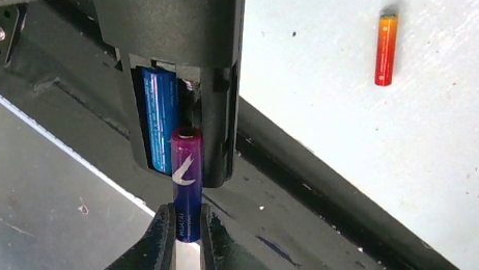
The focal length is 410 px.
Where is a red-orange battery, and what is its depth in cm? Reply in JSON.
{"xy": [388, 28], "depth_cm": 24.1}
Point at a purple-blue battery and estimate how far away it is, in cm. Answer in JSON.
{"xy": [187, 139], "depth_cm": 12.6}
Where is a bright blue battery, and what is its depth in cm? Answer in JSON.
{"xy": [160, 82], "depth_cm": 11.6}
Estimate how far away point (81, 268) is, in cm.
53.1
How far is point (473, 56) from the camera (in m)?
0.241
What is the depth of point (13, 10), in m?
0.326
